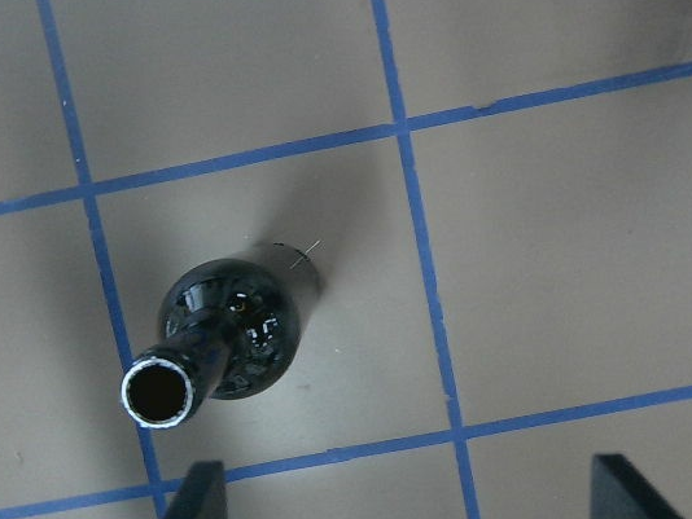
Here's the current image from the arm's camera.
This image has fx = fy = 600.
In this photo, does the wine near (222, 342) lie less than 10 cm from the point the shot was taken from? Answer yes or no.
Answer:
No.
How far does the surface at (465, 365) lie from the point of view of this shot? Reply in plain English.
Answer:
Approximately 45.8 cm.
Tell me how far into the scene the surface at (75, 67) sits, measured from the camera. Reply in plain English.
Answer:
I'd say 44.7 cm.
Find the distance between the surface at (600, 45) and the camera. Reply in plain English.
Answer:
Somewhere near 42.5 cm.
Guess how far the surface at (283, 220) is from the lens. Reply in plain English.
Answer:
About 45.3 cm from the camera.
